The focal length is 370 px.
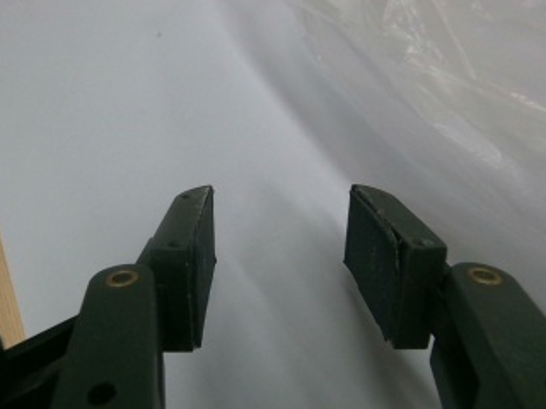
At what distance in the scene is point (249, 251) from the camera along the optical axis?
125 mm

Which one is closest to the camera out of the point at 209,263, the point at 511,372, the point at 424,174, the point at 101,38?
the point at 511,372

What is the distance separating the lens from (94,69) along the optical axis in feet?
0.609

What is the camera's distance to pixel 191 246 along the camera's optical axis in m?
0.072

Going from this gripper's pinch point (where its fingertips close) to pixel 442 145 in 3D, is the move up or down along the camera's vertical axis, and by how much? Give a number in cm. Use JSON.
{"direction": "up", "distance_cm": 2.7}

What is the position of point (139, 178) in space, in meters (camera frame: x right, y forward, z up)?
(-0.054, 0.148, 0.011)

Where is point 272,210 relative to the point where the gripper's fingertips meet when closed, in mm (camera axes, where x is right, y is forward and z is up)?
(-5, 18, 4)

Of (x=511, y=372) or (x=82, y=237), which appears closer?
(x=511, y=372)

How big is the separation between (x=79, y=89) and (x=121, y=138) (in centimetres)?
4.7

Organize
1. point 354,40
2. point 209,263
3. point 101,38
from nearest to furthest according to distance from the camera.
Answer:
1. point 209,263
2. point 354,40
3. point 101,38

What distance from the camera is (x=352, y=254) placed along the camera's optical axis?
3.91 inches

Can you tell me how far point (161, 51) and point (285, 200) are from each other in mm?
107

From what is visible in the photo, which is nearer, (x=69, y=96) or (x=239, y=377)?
(x=239, y=377)

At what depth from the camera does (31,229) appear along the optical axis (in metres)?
0.147

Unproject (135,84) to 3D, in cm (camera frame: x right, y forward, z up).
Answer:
(-6.5, 17.4, 5.7)

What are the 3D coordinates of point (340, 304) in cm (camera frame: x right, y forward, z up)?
(2.0, 11.2, -3.0)

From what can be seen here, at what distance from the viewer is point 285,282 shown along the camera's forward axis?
0.387 feet

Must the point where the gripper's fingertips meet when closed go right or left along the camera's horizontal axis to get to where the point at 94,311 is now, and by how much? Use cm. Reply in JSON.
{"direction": "left", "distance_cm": 3.3}

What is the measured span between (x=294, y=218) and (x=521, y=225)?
0.068 m

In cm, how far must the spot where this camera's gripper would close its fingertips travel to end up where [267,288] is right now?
2.2

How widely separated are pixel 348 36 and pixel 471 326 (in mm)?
137

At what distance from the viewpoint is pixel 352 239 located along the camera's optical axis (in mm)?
95

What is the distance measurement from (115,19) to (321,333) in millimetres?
197

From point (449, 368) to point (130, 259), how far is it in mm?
103

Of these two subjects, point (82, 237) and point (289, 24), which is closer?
point (82, 237)

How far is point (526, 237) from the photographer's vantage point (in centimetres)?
11.1

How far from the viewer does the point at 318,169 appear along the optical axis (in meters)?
0.134
